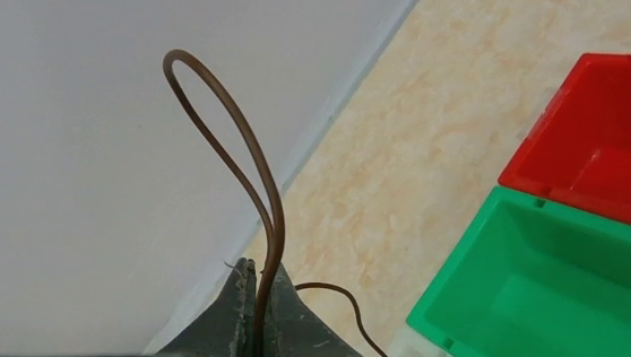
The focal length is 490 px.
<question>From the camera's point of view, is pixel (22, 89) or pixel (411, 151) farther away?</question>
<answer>pixel (411, 151)</answer>
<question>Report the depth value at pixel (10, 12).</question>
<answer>about 40.8 cm</answer>
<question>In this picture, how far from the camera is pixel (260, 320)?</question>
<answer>about 9.6 cm</answer>
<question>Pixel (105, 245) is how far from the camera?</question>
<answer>about 51.7 cm</answer>
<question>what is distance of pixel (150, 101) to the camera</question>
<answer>about 50.8 cm</answer>
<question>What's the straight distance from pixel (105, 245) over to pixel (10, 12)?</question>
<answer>about 24.8 cm</answer>
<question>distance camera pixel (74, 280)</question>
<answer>about 50.4 cm</answer>
